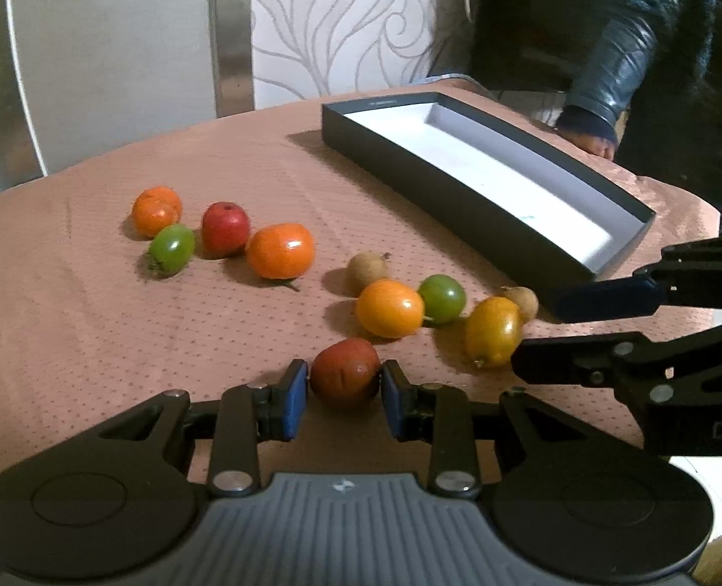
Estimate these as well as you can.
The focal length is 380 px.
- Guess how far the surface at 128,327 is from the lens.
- roughly 0.186 m
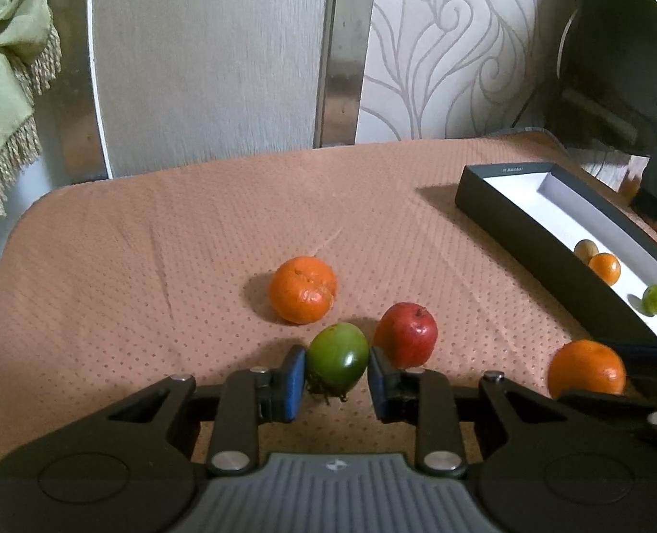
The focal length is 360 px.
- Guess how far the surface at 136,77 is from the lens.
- roughly 0.324 m
